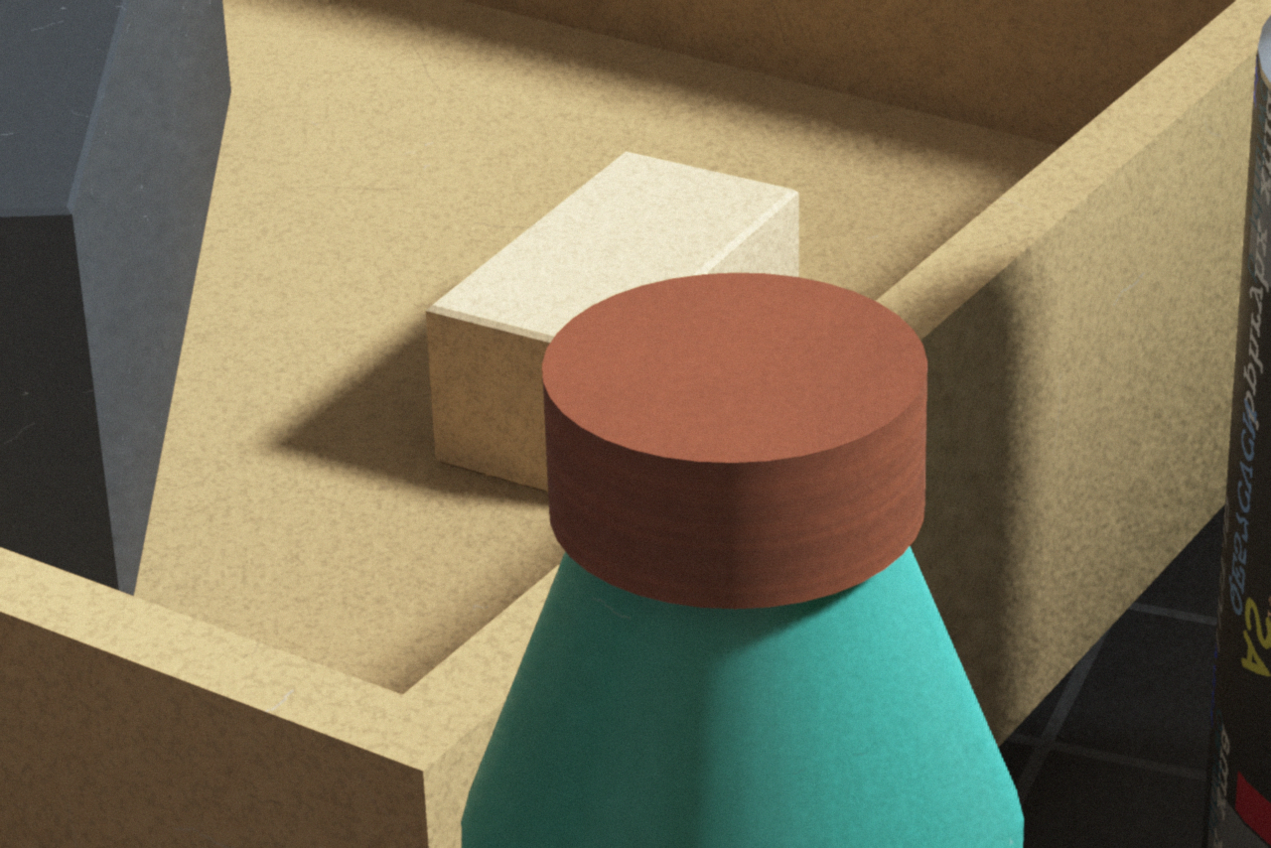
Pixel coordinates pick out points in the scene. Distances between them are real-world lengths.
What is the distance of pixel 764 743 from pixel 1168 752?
8.33 inches

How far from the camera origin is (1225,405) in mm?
512

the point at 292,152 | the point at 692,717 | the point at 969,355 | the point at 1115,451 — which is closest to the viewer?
the point at 692,717

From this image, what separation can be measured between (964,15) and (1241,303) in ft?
0.768

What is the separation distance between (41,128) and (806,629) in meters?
0.240

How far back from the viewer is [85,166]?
18.53 inches

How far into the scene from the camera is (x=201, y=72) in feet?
1.984

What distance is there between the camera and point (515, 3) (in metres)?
0.680

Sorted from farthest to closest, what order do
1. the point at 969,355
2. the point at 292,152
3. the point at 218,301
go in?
the point at 292,152
the point at 218,301
the point at 969,355

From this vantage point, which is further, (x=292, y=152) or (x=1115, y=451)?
(x=292, y=152)

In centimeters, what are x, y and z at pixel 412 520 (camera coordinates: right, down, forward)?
(-3.4, 1.5, 51.9)

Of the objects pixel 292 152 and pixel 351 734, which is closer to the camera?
pixel 351 734

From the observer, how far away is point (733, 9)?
0.650 metres

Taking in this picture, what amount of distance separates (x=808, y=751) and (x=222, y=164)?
0.376 metres

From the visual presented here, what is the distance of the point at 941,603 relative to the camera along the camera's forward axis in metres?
0.441

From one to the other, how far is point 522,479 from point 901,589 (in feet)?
0.837

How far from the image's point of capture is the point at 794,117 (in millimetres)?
636

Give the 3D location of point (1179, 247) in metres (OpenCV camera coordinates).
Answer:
(0.075, -0.024, 0.479)

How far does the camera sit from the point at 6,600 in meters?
0.372

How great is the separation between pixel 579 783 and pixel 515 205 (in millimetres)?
343

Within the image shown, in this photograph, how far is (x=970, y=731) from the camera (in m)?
0.281

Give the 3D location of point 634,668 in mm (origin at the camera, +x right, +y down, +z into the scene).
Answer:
(0, 19, 269)
